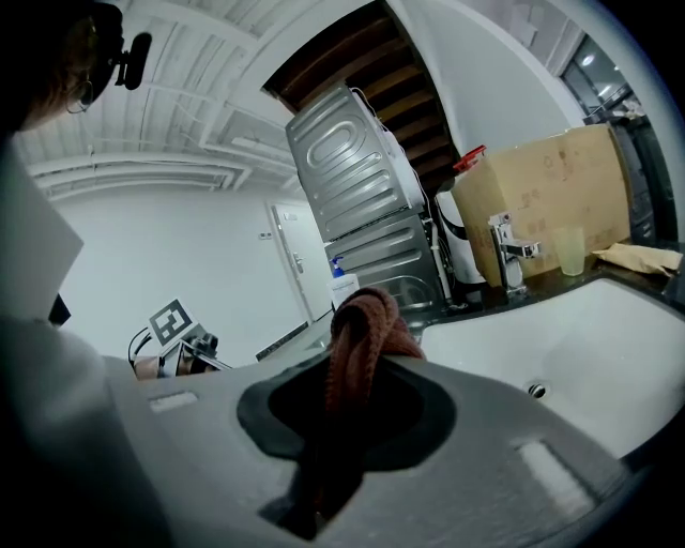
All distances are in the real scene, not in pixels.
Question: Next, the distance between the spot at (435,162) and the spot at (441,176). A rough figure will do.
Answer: Estimated: 0.3 m.

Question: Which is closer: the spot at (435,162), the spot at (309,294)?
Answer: I'd say the spot at (435,162).

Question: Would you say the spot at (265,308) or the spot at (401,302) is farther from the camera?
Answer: The spot at (265,308) is farther.

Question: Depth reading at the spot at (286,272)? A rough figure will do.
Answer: Roughly 2.4 m.

